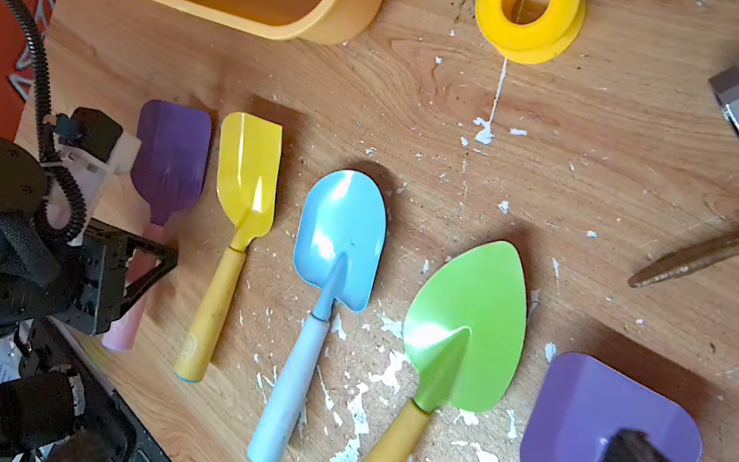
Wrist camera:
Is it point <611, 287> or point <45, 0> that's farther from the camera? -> point <45, 0>
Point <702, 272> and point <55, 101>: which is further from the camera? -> point <55, 101>
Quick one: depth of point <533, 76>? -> 310 mm
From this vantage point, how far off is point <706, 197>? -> 269 mm
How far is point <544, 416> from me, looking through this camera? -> 296 mm
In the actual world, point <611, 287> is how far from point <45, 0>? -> 714 mm
